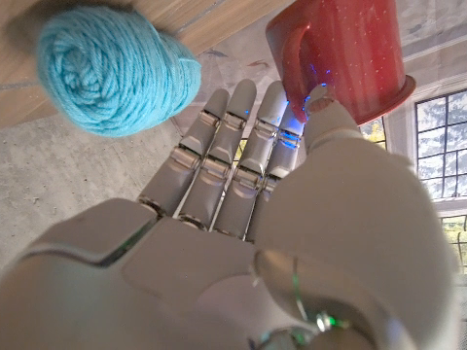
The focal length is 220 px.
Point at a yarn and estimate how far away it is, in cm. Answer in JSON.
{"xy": [113, 72], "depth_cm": 17.1}
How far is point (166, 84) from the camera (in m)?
0.23
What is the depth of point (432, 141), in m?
0.53
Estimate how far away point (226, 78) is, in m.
0.59
